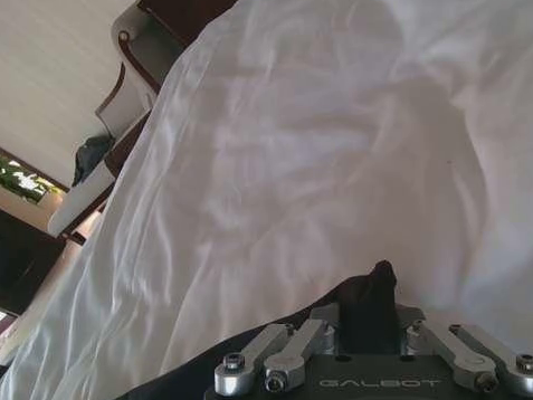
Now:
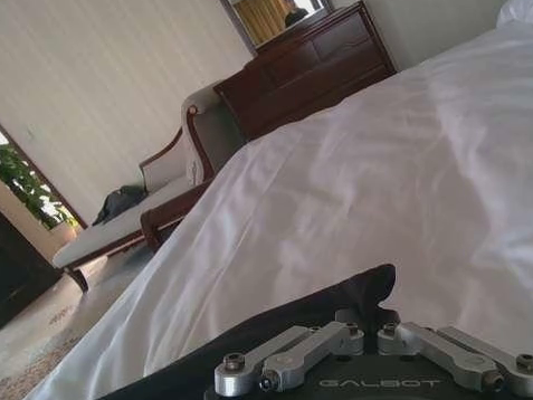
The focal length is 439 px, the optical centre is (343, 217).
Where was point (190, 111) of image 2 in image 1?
[121, 37]
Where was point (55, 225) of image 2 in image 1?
[40, 197]
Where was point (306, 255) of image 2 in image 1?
[236, 132]
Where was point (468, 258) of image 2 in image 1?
[384, 77]
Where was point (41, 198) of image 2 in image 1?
[15, 175]
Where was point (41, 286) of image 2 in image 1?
[50, 257]
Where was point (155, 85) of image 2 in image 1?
[78, 21]
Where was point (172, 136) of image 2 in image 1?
[117, 72]
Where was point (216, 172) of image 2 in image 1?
hidden
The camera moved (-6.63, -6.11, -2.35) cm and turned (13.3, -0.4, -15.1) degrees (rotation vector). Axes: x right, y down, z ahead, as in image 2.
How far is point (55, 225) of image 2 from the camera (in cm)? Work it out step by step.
Match in image 1: (40, 197)
Lens distortion: small
Corrected for the turn = (40, 197) rotated by (-13.3, 0.4, 15.1) degrees = (48, 220)
Shift in x = 48 − 55 = -7 px, too small to triangulate
Depth by eye ≈ 490.5 cm
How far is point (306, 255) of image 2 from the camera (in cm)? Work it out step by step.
Match in image 1: (236, 132)
Lens distortion: small
Corrected for the turn = (236, 132) rotated by (-13.3, 0.4, 15.1) degrees = (254, 210)
Shift in x = 254 − 306 = -52 px
Pixels from centre = 254 − 343 = -89 px
Depth = (focal length × move right − pixels from centre × move ahead) / shift = (439 × (-6.63) − (-89) × (-2.35)) / (-52) = (-2910.57 − 209.15) / (-52) = -3119.72 / (-52) = 60.0 cm
